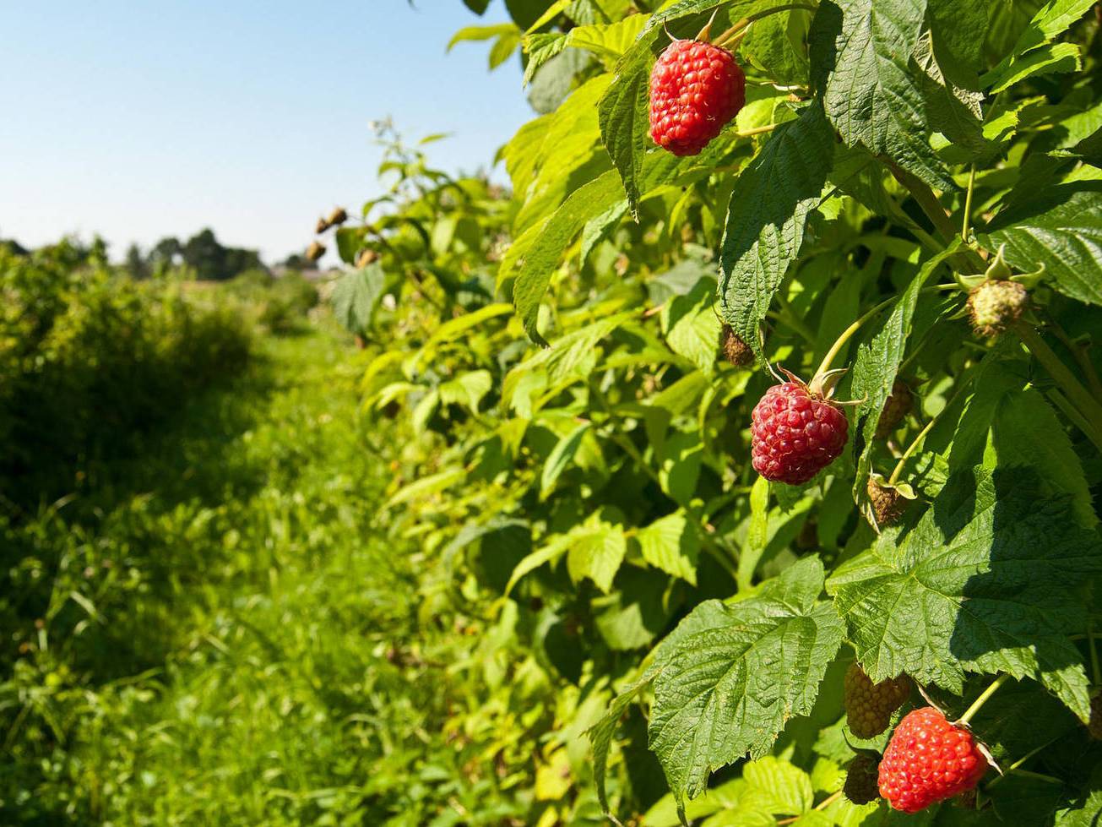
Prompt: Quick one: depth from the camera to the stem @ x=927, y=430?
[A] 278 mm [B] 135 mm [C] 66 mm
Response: A

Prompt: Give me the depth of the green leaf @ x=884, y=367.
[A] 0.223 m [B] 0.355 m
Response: A

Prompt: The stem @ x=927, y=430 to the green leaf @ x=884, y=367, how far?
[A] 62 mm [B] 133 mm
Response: A

